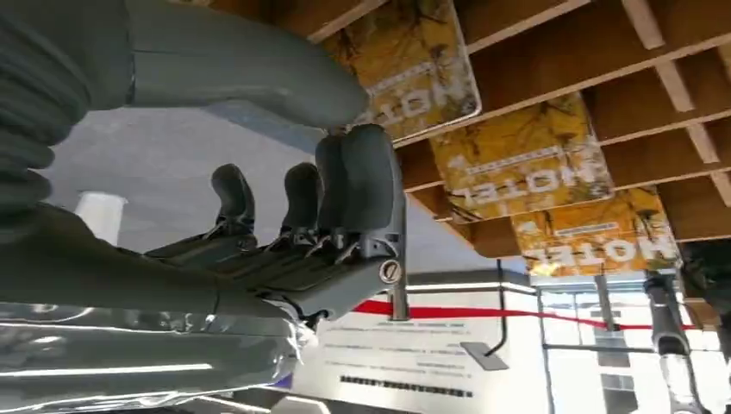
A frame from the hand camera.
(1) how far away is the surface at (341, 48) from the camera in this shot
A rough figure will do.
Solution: 6 in.
